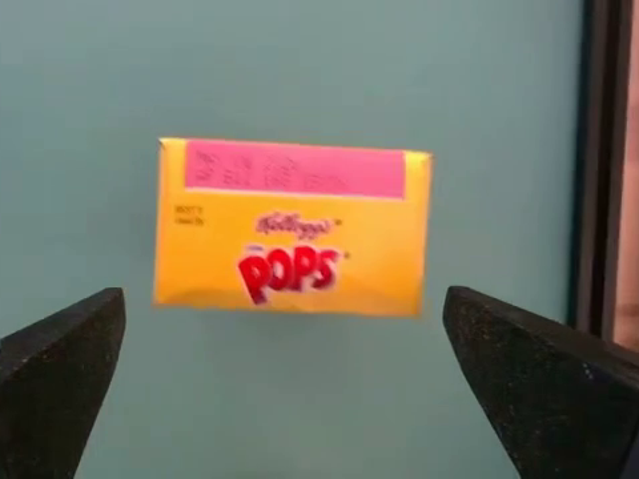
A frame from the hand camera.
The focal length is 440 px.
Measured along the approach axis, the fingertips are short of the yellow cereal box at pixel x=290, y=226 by 1 centimetre.
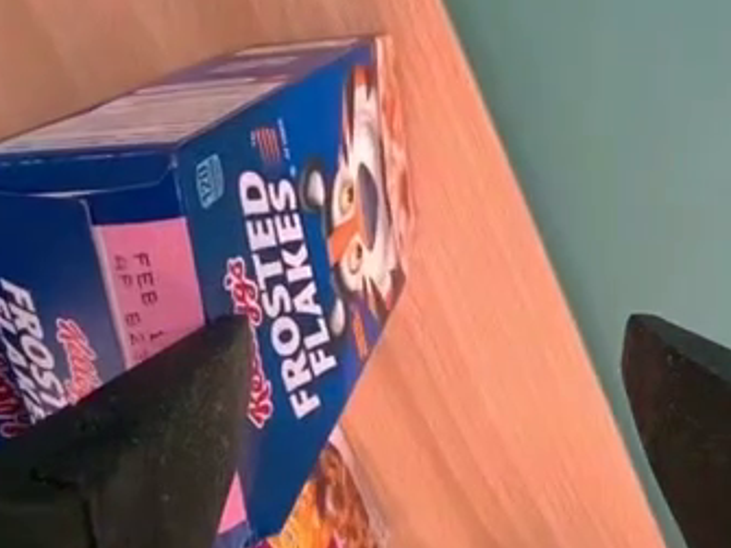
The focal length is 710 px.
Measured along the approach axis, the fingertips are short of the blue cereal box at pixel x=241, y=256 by 1 centimetre.
